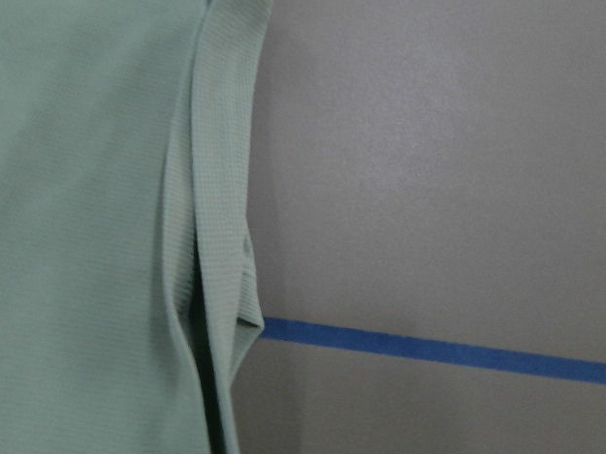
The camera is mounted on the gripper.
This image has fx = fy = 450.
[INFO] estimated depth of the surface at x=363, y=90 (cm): 24.7
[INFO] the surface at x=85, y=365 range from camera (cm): 19.6
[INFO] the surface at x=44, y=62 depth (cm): 23.4
